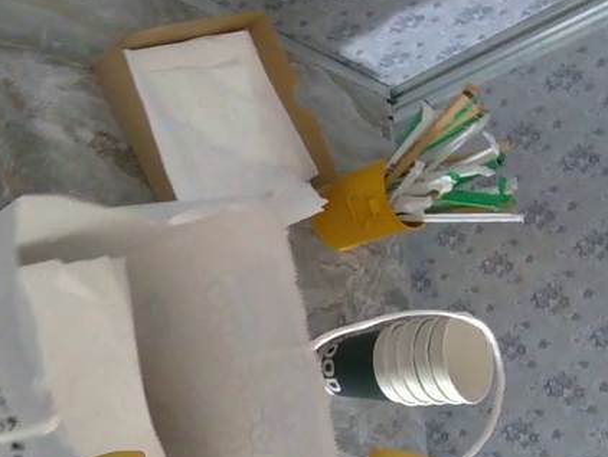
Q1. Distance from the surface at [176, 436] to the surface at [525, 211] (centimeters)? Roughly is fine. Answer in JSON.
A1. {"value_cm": 64}

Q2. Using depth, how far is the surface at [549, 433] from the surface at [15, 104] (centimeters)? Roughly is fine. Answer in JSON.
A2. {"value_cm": 73}

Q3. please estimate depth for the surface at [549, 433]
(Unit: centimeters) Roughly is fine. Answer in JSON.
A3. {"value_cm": 74}

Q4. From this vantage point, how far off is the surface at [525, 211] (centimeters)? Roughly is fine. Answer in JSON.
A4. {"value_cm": 82}

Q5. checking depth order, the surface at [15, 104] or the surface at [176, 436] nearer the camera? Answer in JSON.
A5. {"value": "surface at [176, 436]"}

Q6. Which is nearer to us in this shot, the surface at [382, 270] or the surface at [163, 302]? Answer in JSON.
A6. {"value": "surface at [163, 302]"}

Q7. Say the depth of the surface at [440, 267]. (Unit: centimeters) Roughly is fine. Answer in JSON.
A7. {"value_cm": 89}

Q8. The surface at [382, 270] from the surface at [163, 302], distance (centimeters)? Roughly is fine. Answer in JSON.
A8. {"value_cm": 53}

